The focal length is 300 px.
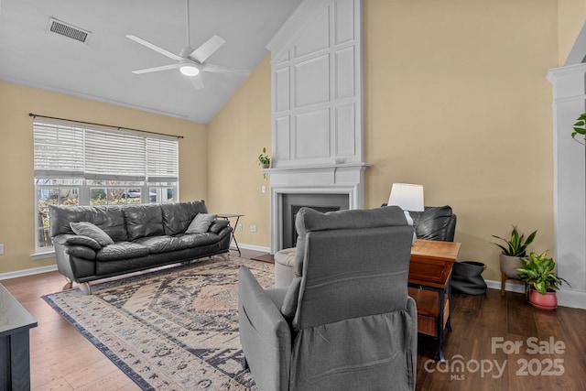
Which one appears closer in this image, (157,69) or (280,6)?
(157,69)

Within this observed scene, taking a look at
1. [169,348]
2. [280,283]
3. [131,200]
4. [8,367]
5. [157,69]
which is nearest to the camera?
[8,367]

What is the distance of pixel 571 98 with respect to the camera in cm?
287

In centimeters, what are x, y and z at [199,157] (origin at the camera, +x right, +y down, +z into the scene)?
(-199, -82, 646)

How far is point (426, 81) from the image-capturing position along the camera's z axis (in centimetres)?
381

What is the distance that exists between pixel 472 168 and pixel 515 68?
3.71 feet

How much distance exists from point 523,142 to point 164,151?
562 centimetres

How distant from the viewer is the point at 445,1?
367cm

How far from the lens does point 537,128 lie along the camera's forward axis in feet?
10.5

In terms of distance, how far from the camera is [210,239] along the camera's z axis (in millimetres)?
4480

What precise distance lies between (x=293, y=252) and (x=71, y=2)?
372cm

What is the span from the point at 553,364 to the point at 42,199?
5.90 m

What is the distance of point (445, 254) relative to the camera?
208 centimetres

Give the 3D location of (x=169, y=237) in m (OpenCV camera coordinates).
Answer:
(-1.74, 0.59, 4.30)

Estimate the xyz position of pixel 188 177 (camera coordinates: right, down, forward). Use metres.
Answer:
(-2.16, -0.38, 6.27)

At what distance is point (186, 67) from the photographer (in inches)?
130

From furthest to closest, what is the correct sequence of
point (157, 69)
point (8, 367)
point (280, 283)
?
point (157, 69) → point (280, 283) → point (8, 367)

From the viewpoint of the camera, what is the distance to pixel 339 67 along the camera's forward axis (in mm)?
4410

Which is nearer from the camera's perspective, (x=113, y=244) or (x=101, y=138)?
(x=113, y=244)

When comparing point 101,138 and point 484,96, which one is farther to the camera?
point 101,138

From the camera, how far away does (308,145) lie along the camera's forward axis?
4.75 metres

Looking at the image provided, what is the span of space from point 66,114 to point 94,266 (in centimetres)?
260

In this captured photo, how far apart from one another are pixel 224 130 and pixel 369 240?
5442mm
